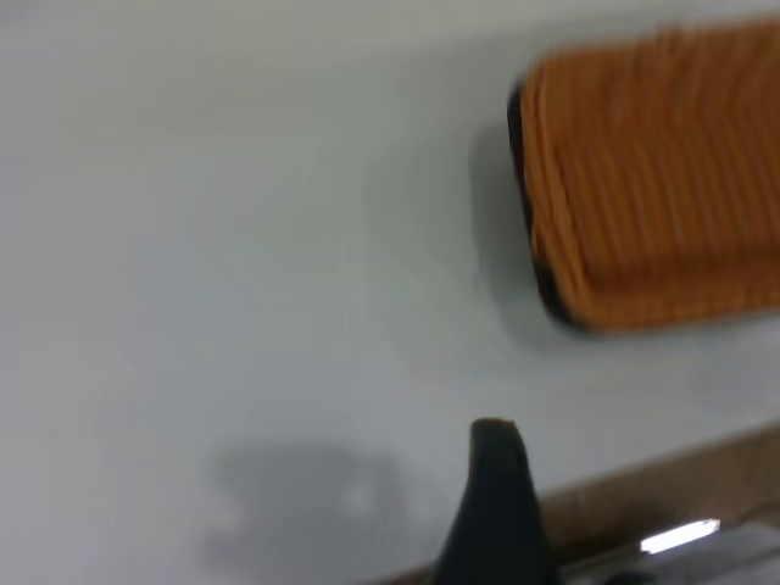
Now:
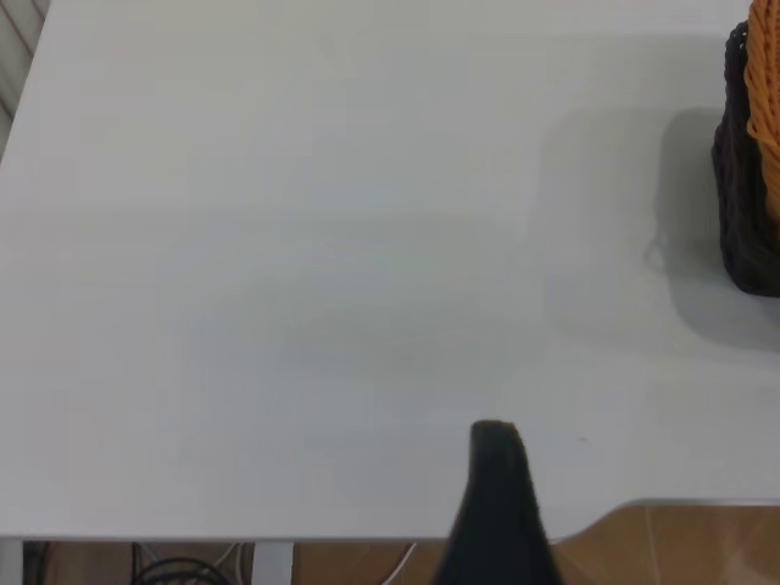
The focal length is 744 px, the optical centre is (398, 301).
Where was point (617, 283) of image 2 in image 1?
[454, 321]
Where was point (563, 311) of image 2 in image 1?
[414, 361]
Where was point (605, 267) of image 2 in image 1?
[440, 308]
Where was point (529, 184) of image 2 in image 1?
[357, 240]
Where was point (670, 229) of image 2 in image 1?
[489, 253]
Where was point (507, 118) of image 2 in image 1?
[319, 171]
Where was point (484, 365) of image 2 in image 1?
[358, 433]
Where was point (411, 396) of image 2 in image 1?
[303, 482]
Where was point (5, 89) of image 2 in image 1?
out of view
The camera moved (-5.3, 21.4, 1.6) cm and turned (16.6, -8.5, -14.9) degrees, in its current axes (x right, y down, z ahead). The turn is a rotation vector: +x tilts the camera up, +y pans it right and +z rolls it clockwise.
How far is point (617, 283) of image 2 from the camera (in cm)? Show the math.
Same point in image 1: (454, 321)
Lens distortion: small
With the camera's turn undone = (454, 321) rotated by (-16.6, 8.5, 14.9) degrees = (536, 576)
Disparity in y = 576 - 283 = 293 px
Pixels from centre = 576 - 301 = 275 px
Depth = (focal length · move down - pixels from centre · move ahead) / disparity = (744 · 21.4 - 275 · 1.6) / 293 = (15921.6 - 440) / 293 = 15481.6 / 293 = 52.8 cm
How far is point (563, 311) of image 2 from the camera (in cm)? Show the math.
Same point in image 1: (414, 361)
Lens distortion: small
With the camera's turn undone = (414, 361) rotated by (-16.6, 8.5, 14.9) degrees = (483, 607)
Disparity in y = 607 - 311 = 296 px
Pixels from centre = 607 - 301 = 306 px
Depth = (focal length · move down - pixels from centre · move ahead) / disparity = (744 · 21.4 - 306 · 1.6) / 296 = (15921.6 - 489.6) / 296 = 15432 / 296 = 52.1 cm
